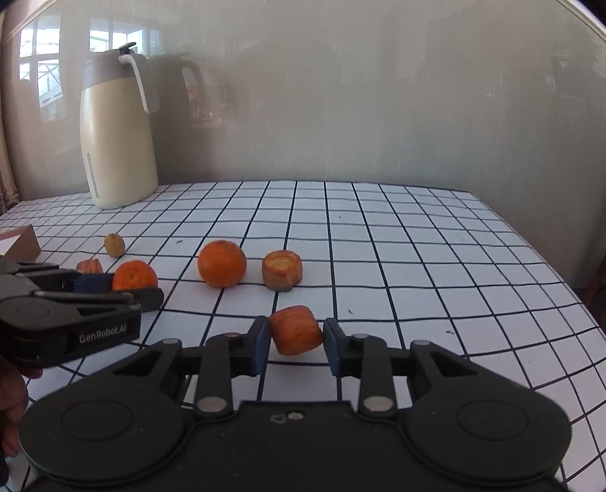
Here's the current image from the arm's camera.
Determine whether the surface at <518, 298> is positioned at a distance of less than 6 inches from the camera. Nope
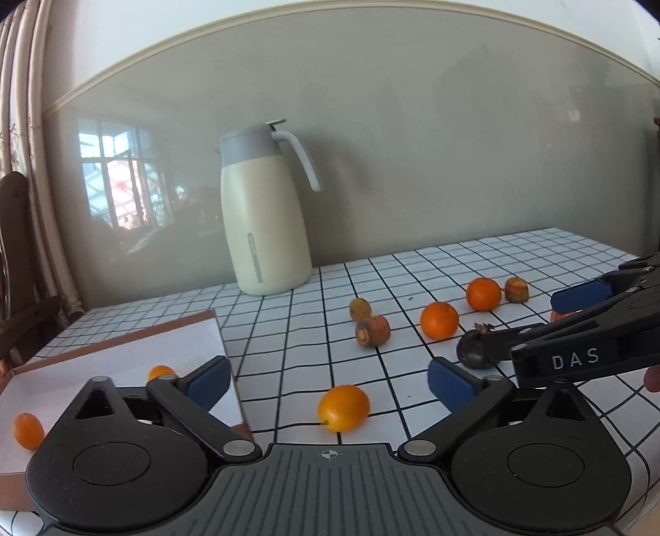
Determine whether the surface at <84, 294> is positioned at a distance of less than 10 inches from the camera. Nope
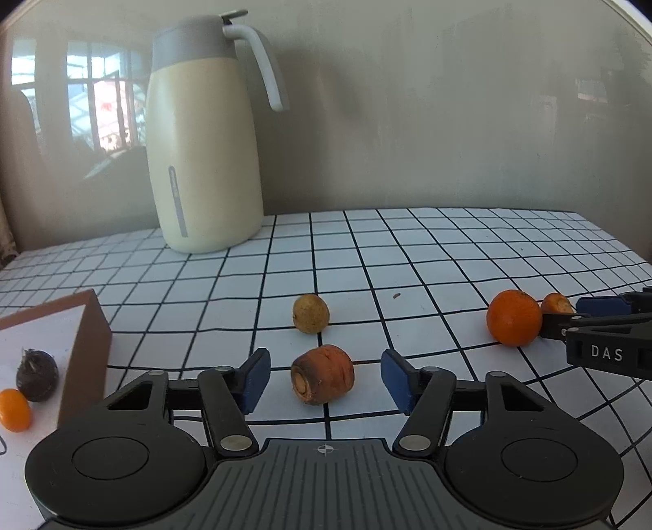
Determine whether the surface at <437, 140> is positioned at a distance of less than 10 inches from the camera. Nope
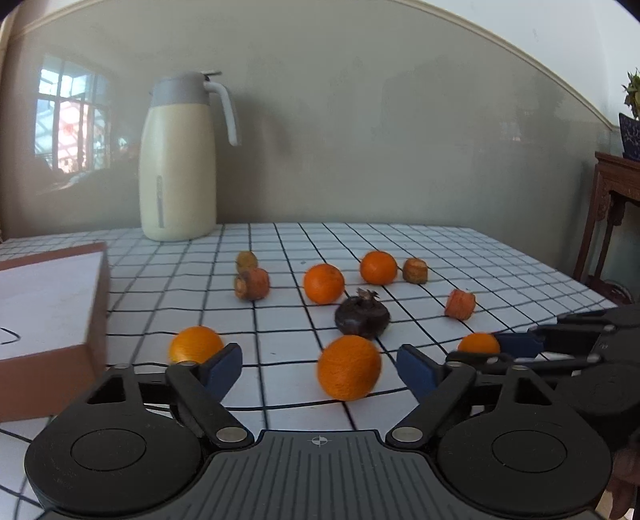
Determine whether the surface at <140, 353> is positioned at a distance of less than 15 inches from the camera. Yep
